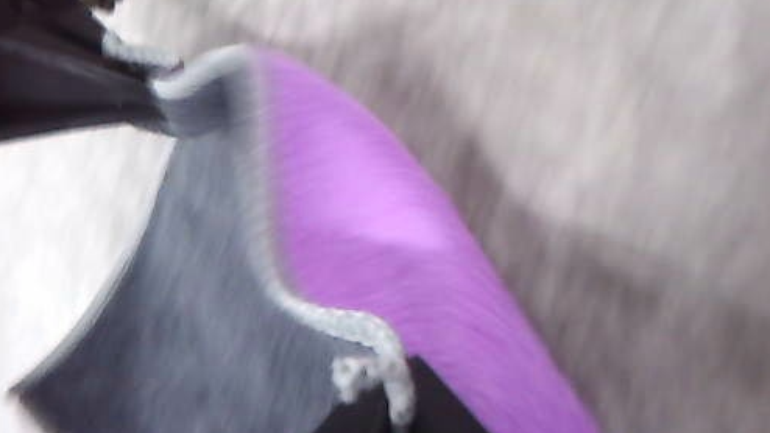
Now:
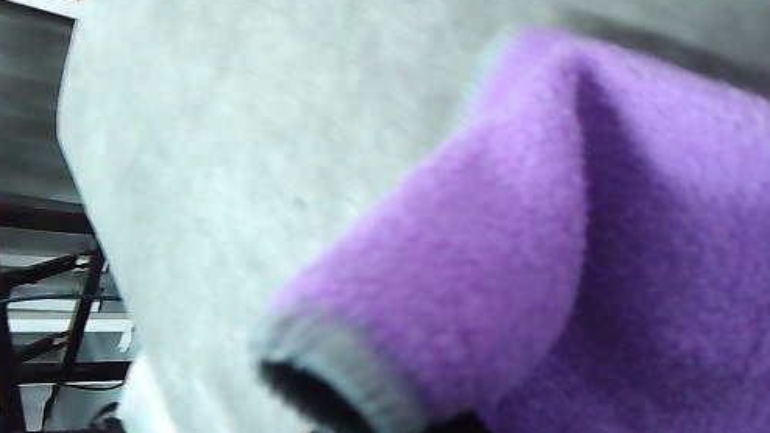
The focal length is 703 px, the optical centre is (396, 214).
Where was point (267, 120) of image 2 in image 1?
[51, 221]
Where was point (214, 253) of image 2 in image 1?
[22, 320]
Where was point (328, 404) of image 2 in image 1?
on the gripper
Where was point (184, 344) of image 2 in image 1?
[6, 393]
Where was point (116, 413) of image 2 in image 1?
out of view
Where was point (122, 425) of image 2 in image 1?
out of view
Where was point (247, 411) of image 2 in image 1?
out of view
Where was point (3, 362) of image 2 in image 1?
out of view
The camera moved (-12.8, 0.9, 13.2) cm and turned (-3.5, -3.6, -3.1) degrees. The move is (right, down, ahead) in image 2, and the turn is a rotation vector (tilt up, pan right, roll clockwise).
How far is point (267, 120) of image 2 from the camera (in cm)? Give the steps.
Match in image 1: (51, 221)
Lens distortion: small
Without the rotation = (51, 221) rotated by (3.5, 3.6, 3.1) degrees = (105, 161)
Parallax in x = 105 - 267 = -162 px
Pixels from centre = 105 - 396 = -291 px
Depth = (focal length · move right - pixels from centre · move ahead) / parallax = (703 · (-12.8) - (-291) · 13.2) / (-162) = (-8998.4 - (-3841.2)) / (-162) = -5157.2 / (-162) = 31.8 cm
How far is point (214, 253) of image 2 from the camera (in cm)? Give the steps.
Match in image 1: (22, 320)
Lens distortion: small
Without the rotation = (22, 320) rotated by (3.5, 3.6, 3.1) degrees = (75, 255)
Parallax in x = 75 - 214 = -139 px
Pixels from centre = 75 - 396 = -321 px
Depth = (focal length · move right - pixels from centre · move ahead) / parallax = (703 · (-12.8) - (-321) · 13.2) / (-139) = (-8998.4 - (-4237.2)) / (-139) = -4761.2 / (-139) = 34.3 cm
